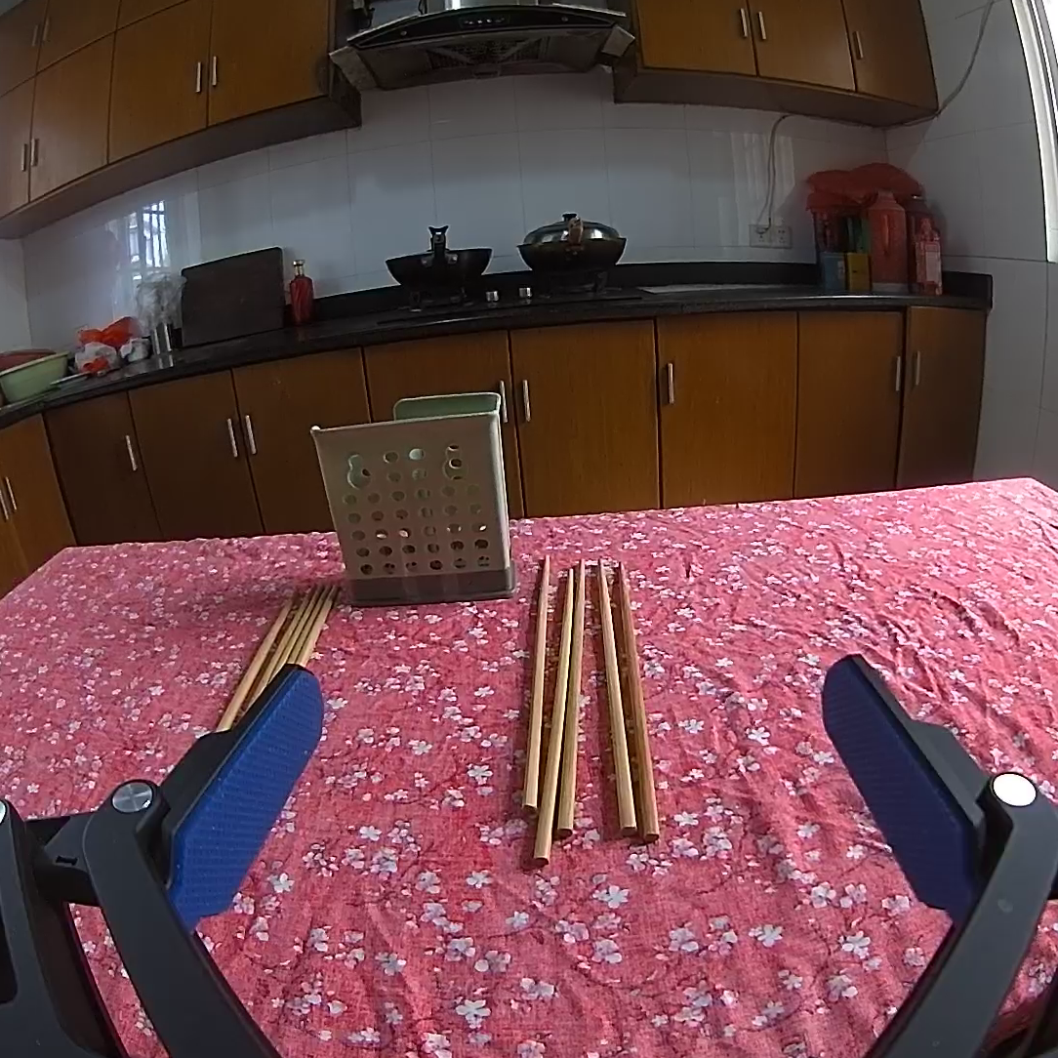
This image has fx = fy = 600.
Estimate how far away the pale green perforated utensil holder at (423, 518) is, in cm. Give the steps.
Actual size ≈ 15.7 cm
Edges: (404, 399), (421, 604)
Size in pixels = sqrt((421 - 404)^2 + (604 - 399)^2) = 206 px
Distance = focal length * actual size / size in pixels = 600 * 15.7 / 206 = 45.7 cm
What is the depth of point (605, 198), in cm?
189.5
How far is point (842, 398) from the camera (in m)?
1.63
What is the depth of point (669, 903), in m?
0.20
